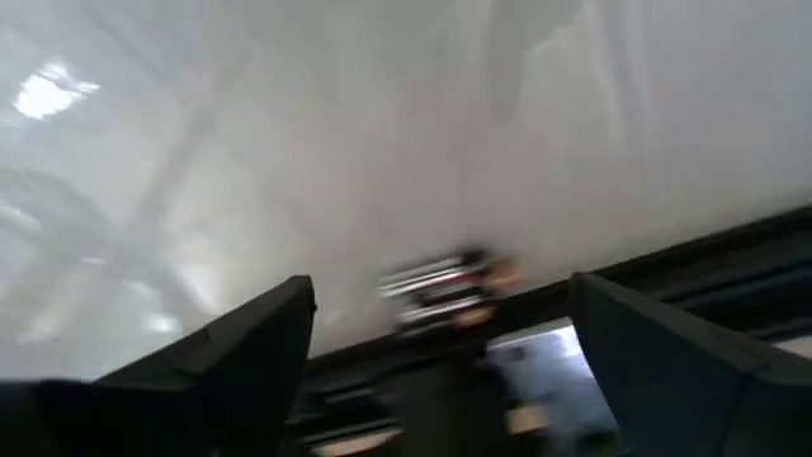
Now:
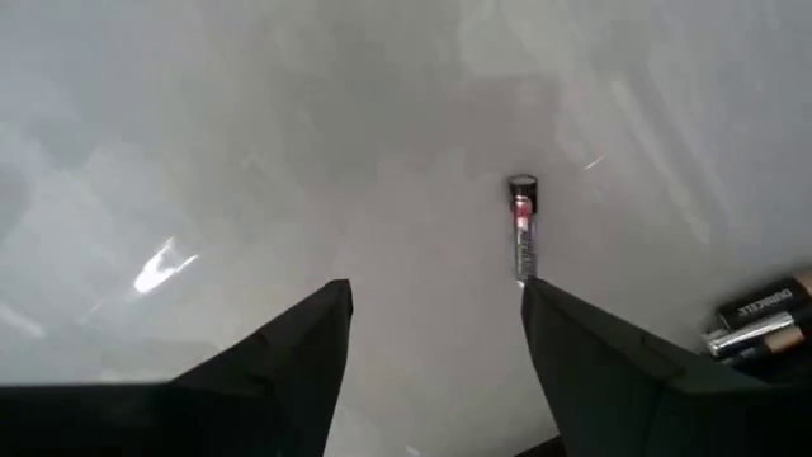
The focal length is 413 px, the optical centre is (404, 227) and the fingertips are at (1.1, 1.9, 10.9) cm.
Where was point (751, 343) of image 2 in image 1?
[441, 318]
